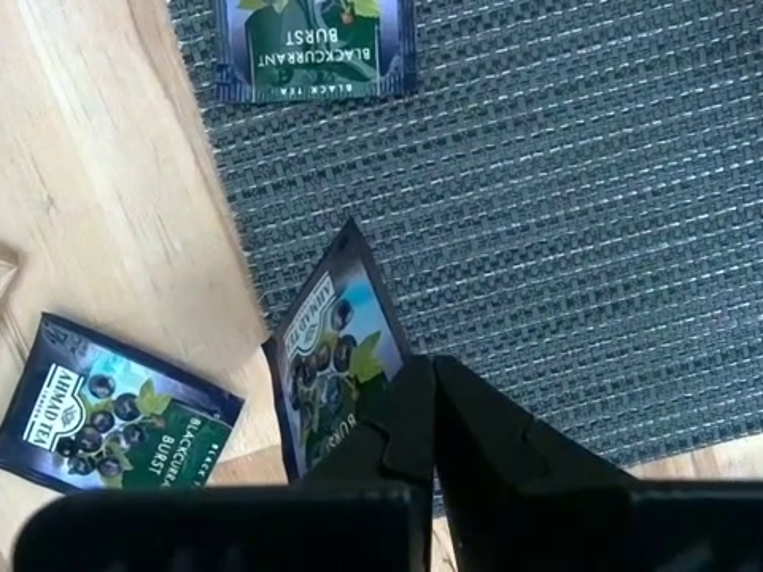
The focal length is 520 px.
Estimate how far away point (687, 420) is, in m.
0.194
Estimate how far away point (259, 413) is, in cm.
18.9
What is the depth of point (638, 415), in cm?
19.3
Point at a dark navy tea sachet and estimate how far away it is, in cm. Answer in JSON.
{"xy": [116, 423], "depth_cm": 18.4}
